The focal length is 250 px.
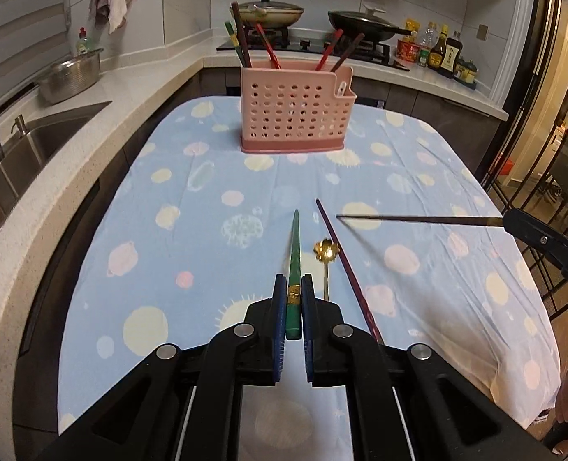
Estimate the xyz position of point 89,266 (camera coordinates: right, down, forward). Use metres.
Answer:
(-0.240, 0.049, 0.243)

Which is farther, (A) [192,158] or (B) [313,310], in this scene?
(A) [192,158]

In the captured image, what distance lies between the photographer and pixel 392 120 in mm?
526

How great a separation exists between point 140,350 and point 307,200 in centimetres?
27.3

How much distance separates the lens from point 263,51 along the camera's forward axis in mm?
724

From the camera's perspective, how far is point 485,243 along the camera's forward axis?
1.028 feet

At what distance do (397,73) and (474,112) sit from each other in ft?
1.38

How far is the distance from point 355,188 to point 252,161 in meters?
0.17

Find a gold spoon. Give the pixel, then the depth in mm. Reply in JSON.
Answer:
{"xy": [326, 255], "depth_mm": 280}

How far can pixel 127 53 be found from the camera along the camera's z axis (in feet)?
2.04

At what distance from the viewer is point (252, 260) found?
27.5cm

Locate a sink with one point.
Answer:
(26, 142)

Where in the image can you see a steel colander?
(71, 76)

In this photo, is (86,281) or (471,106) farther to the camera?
(471,106)

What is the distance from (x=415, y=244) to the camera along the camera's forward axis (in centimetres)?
30.4

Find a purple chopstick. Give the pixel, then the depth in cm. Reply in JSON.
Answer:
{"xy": [346, 269], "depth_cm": 27.3}

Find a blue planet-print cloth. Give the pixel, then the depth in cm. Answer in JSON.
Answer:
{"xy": [194, 236], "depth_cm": 28.6}

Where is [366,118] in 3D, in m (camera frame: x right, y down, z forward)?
(0.188, -0.255, 0.515)

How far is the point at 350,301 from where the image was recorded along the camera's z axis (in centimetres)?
25.1

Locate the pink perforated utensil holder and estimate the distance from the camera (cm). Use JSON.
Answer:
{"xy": [295, 111], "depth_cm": 35.4}

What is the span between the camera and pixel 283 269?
270 millimetres

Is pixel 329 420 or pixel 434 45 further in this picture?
pixel 434 45

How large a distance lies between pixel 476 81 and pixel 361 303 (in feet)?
4.60
